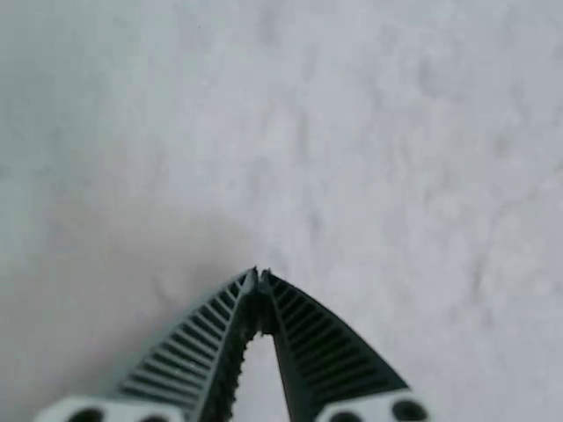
measured depth of point 551,90 = 151 mm
camera range to point 352,36 = 152 mm
camera depth of point 268,62 = 150 mm
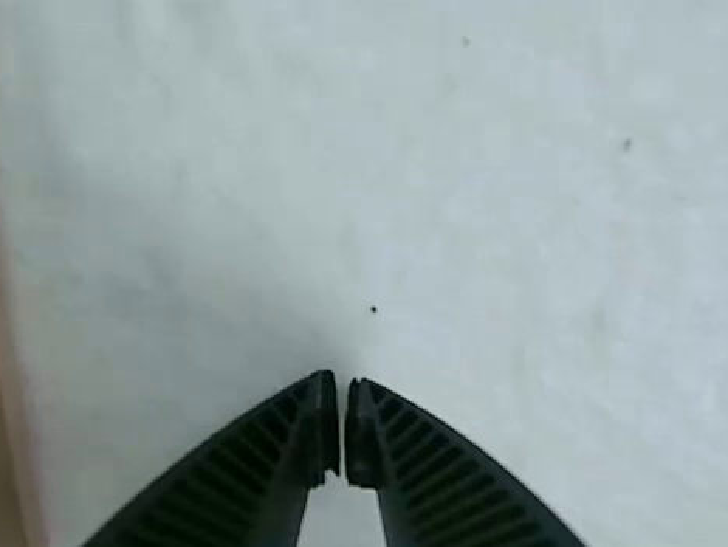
measured depth of point 178,84 = 114 mm
camera range to point 20,186 = 116 mm
camera depth of point 710,450 = 128 mm
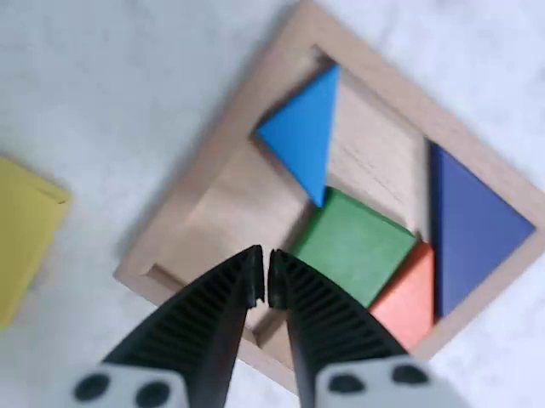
measured depth of point 474,182 = 131 mm
camera range to point 496,142 = 135 mm
camera depth of point 456,208 = 133 mm
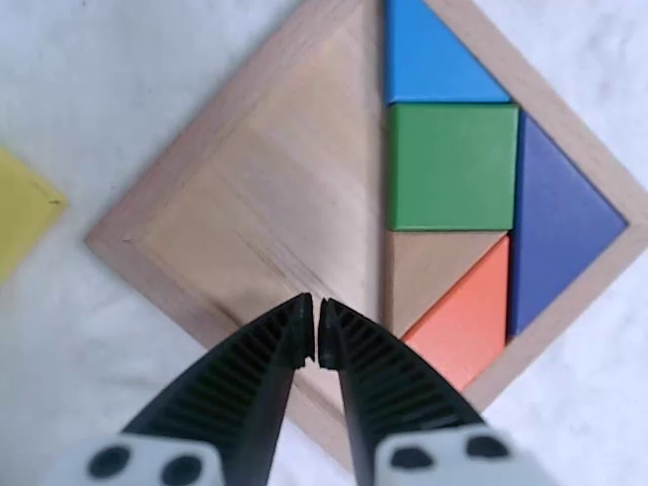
measured depth of point 112,235 = 129 mm
camera range to point 431,64 = 125 mm
camera depth of point 72,223 = 131 mm
